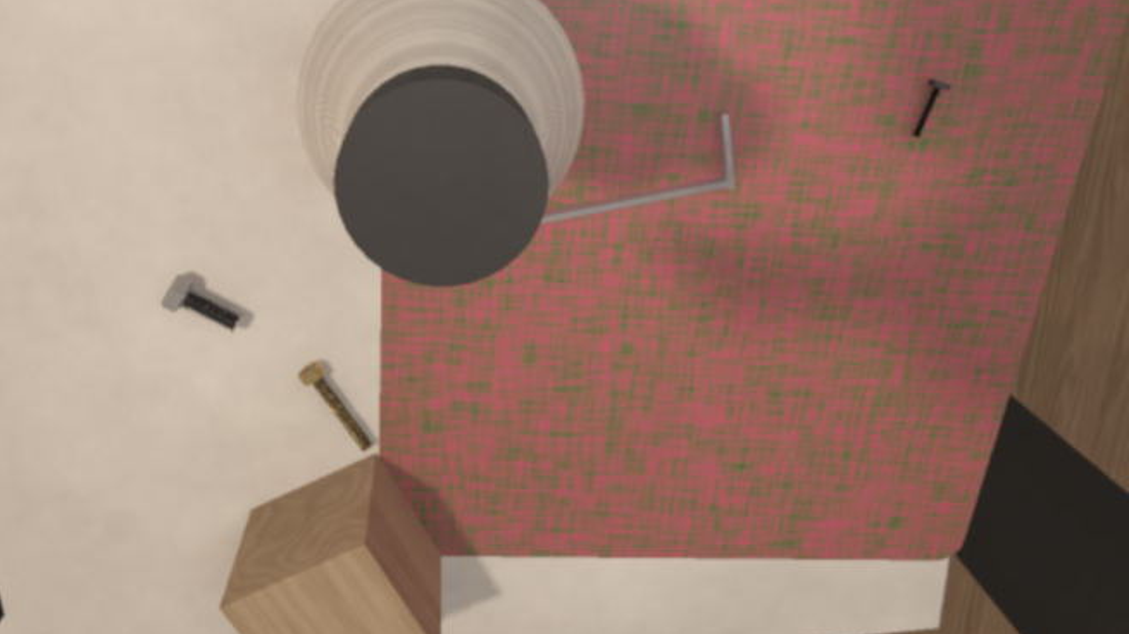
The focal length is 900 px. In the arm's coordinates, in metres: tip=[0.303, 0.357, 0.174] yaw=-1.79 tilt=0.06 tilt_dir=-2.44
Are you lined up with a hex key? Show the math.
Hex key: pixel (664, 193)
Going straight down, the gripper lands at: (521, 216)
Gap right in the picture: about 0.059 m
Gap up in the picture: about -0.035 m (as if seen from straight overhead; perspective puts the point's pixel above the landing spot)
Picture right, in the arm's axes = (cos(yaw), sin(yaw)) = (cos(-1.79), sin(-1.79)) = (-0.217, -0.976)
Picture up, in the arm's axes = (-sin(yaw), cos(yaw)) = (0.976, -0.217)
Move = gap right * picture right + gap up * picture up = 0.059 * (-0.217, -0.976) + (-0.035) * (0.976, -0.217) = (-0.047, -0.050) m
Goal = tip + move = (0.303, 0.357) + (-0.047, -0.050) = (0.256, 0.307) m
Distance to move = sqrt((-0.047)^2 + (-0.050)^2) = 0.069 m
Lined up (within 0.02 m)? 0.069 >= 0.02, so no
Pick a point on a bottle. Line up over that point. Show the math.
Bottle: pixel (440, 130)
Going straight down, the gripper lands at: (521, 216)
Gap right in the picture: about -0.015 m
Gap up in the picture: about 0.027 m
Picture right, in the arm's axes = (cos(yaw), sin(yaw)) = (cos(-1.79), sin(-1.79)) = (-0.217, -0.976)
Picture up, in the arm's axes = (-sin(yaw), cos(yaw)) = (0.976, -0.217)
Move = gap right * picture right + gap up * picture up = -0.015 * (-0.217, -0.976) + 0.027 * (0.976, -0.217) = (0.030, 0.009) m
Goal = tip + move = (0.303, 0.357) + (0.030, 0.009) = (0.333, 0.366) m
Distance to move = sqrt(0.030^2 + 0.009^2) = 0.031 m
Already lined up (within 0.02 m)? 0.031 >= 0.02, so no
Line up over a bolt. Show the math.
Bolt: pixel (197, 304)
Going straight down, the gripper lands at: (521, 216)
Gap right in the picture: about -0.103 m
Gap up in the picture: about -0.067 m
Picture right, in the arm's axes = (cos(yaw), sin(yaw)) = (cos(-1.79), sin(-1.79)) = (-0.217, -0.976)
Picture up, in the arm's axes = (-sin(yaw), cos(yaw)) = (0.976, -0.217)
Move = gap right * picture right + gap up * picture up = -0.103 * (-0.217, -0.976) + (-0.067) * (0.976, -0.217) = (-0.043, 0.115) m
Goal = tip + move = (0.303, 0.357) + (-0.043, 0.115) = (0.260, 0.472) m
Distance to move = sqrt((-0.043)^2 + 0.115^2) = 0.123 m
Already lined up (within 0.02 m)? 0.123 >= 0.02, so no
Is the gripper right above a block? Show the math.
Block: pixel (336, 586)
Going straight down, the gripper lands at: (521, 216)
Gap right in the picture: about -0.057 m
Gap up in the picture: about -0.152 m
Picture right, in the arm's axes = (cos(yaw), sin(yaw)) = (cos(-1.79), sin(-1.79)) = (-0.217, -0.976)
Picture up, in the arm's axes = (-sin(yaw), cos(yaw)) = (0.976, -0.217)
Move = gap right * picture right + gap up * picture up = -0.057 * (-0.217, -0.976) + (-0.152) * (0.976, -0.217) = (-0.136, 0.089) m
Goal = tip + move = (0.303, 0.357) + (-0.136, 0.089) = (0.167, 0.446) m
Distance to move = sqrt((-0.136)^2 + 0.089^2) = 0.163 m
Lined up (within 0.02 m)? 0.163 >= 0.02, so no
